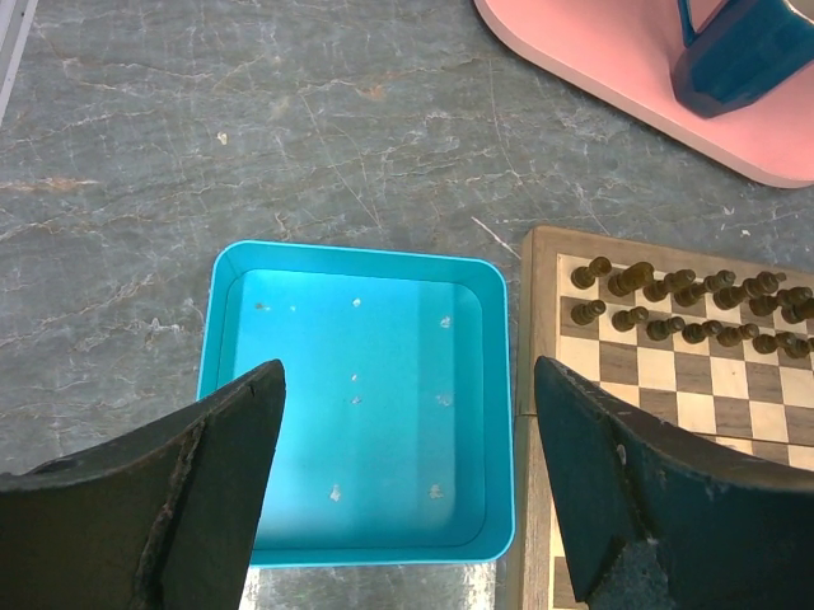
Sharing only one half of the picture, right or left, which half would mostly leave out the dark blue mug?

left

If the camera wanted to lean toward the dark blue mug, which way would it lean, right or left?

right

